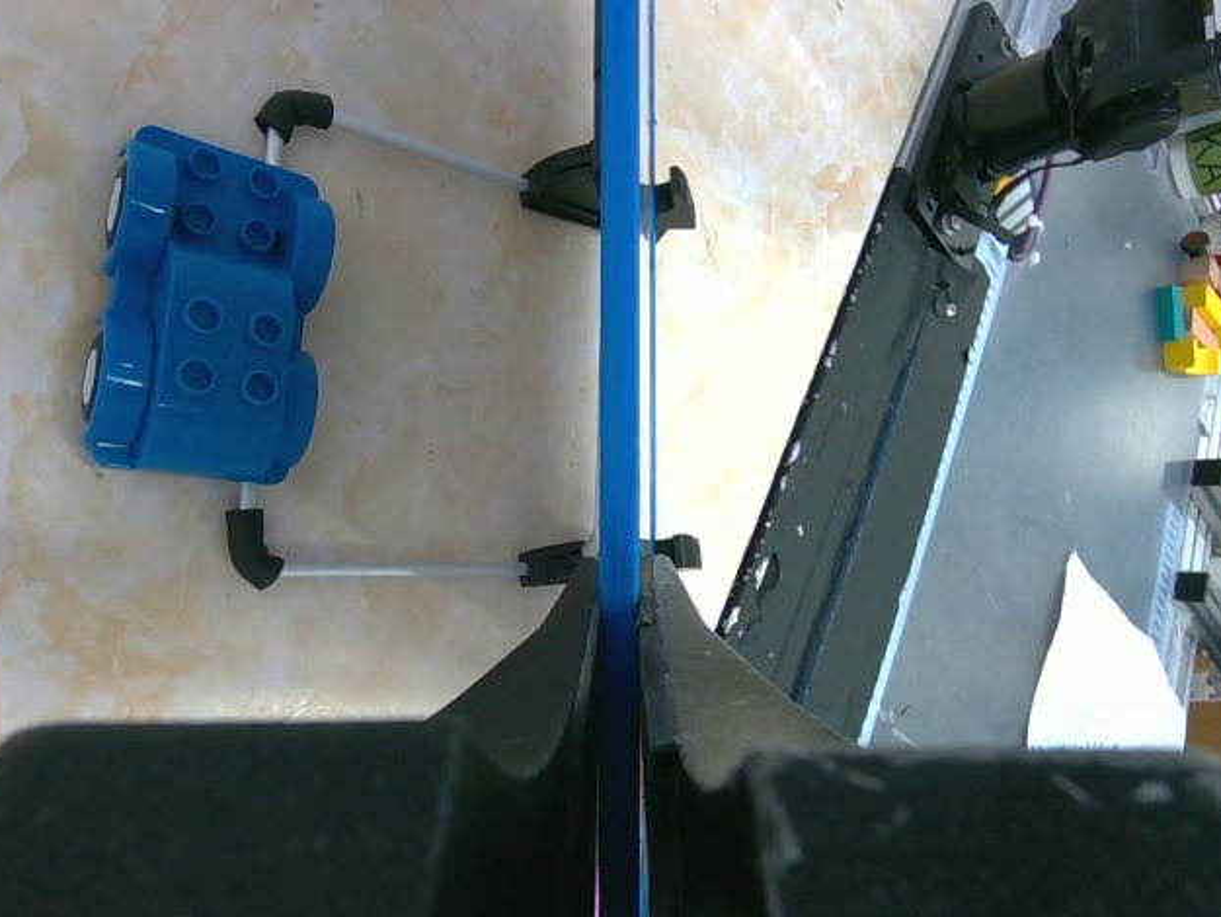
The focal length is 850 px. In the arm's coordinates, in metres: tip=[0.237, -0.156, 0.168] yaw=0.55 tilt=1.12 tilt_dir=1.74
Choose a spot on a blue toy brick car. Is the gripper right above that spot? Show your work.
Blue toy brick car: at (199, 371)
Spot straight below the gripper: (331, 571)
Offset right in the picture ≈ -0.049 m
Offset up in the picture ≈ 0.051 m
Picture right, in the arm's axes = (cos(yaw), sin(yaw)) = (cos(0.55), sin(0.55)) = (0.853, 0.523)
Picture up, in the arm's axes = (-sin(yaw), cos(yaw)) = (-0.523, 0.853)
Move = offset right * picture right + offset up * picture up = -0.049 * (0.853, 0.523) + 0.051 * (-0.523, 0.853) = (-0.068, 0.018) m
New position = tip + move = (0.237, -0.156) + (-0.068, 0.018) = (0.169, -0.138) m
Length of the move = sqrt((-0.068)^2 + 0.018^2) = 0.070 m
Lined up (within 0.02 m)? 0.070 >= 0.02, so no
